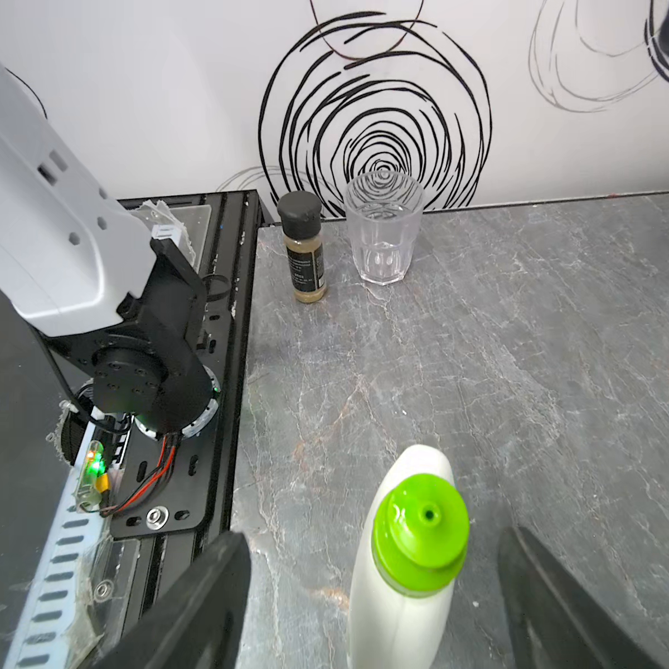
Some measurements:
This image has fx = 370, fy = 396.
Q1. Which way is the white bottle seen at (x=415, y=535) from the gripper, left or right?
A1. right

